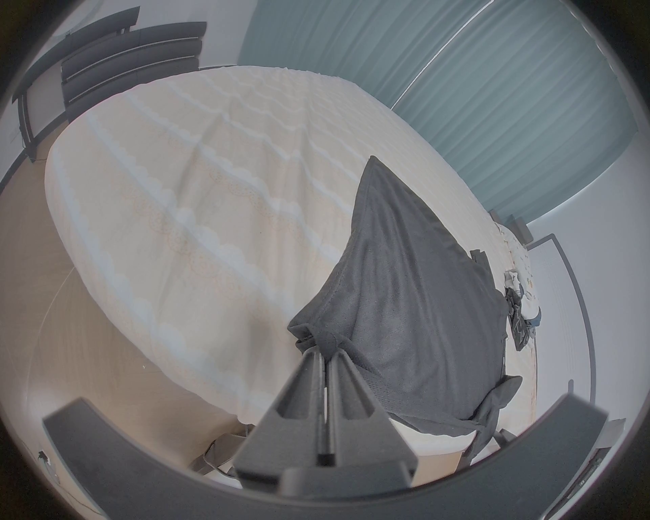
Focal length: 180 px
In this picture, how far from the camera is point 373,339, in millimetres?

It's about 154 millimetres away.

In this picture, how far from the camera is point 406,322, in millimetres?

It's about 182 millimetres away.

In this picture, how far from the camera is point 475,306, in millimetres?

It's about 294 millimetres away.

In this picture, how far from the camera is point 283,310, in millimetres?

It's about 136 millimetres away.

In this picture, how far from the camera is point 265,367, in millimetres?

It's about 113 millimetres away.

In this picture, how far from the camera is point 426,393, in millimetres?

It's about 154 millimetres away.

